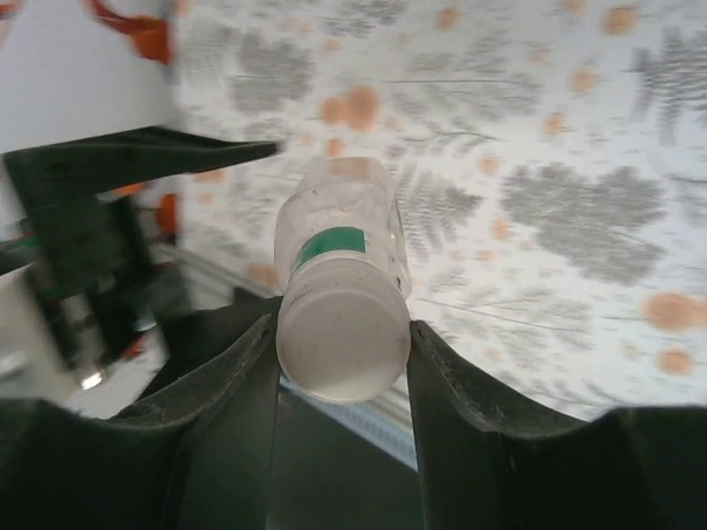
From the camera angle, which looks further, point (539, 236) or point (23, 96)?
point (23, 96)

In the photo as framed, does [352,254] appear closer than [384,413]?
Yes

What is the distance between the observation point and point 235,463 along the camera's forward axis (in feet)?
0.290

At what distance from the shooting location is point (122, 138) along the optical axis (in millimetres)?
213

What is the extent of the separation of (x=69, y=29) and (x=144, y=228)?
1.802ft

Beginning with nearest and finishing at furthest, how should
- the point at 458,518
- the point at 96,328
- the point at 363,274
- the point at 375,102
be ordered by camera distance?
the point at 458,518 → the point at 363,274 → the point at 96,328 → the point at 375,102

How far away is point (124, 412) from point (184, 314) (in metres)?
0.215

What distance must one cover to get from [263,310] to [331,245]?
13.3 centimetres

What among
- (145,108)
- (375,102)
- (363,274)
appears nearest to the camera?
(363,274)

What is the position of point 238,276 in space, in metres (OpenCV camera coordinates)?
(-0.173, 0.018, 0.691)

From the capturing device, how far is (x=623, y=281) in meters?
0.354

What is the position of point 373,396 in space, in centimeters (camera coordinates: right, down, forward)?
(0.6, 4.0, 13.9)

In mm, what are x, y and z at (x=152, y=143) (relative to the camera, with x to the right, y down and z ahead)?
(-94, -57, 215)

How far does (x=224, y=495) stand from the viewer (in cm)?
8.1

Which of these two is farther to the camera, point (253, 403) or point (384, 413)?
point (384, 413)

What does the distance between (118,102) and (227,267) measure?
1.002 feet

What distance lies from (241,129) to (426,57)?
0.951ft

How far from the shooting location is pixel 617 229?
0.349 meters

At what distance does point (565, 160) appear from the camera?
0.363 m

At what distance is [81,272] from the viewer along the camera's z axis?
0.206 m

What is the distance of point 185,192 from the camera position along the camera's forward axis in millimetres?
740

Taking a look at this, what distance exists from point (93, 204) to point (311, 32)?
37.8cm

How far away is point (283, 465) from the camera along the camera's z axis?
0.713 metres
